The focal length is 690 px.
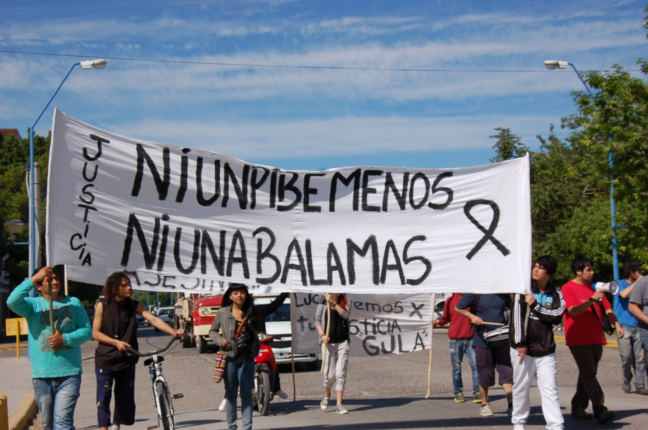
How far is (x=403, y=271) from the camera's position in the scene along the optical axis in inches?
299

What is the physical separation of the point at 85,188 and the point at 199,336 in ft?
55.3

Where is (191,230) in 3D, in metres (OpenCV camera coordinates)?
(-1.40, 0.16, 7.32)

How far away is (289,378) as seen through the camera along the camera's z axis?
14.9m

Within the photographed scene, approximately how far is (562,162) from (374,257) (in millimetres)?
32345

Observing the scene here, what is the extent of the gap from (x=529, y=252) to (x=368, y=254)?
1.73 meters

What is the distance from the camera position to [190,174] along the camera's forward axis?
7395 mm

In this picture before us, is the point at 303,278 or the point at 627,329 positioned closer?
the point at 303,278

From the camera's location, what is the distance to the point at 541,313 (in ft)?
23.8

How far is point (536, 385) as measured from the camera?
12.5m

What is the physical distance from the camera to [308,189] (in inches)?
303

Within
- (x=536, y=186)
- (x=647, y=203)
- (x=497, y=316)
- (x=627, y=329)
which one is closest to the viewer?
(x=497, y=316)

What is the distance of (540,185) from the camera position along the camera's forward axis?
37281mm

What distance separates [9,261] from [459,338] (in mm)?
45405

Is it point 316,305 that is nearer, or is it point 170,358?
point 316,305

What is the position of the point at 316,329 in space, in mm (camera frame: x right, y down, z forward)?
(-105, 1687, 10188)

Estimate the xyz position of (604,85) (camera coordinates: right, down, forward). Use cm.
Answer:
(827, -380, 2036)

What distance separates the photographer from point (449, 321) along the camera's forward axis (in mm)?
10641

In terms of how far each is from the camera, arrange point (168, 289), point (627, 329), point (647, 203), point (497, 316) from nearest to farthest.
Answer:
point (168, 289) → point (497, 316) → point (627, 329) → point (647, 203)

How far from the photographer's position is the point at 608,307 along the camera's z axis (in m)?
8.59

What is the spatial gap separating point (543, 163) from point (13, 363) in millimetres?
30259

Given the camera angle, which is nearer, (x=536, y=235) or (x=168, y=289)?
(x=168, y=289)

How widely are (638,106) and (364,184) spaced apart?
15.7m
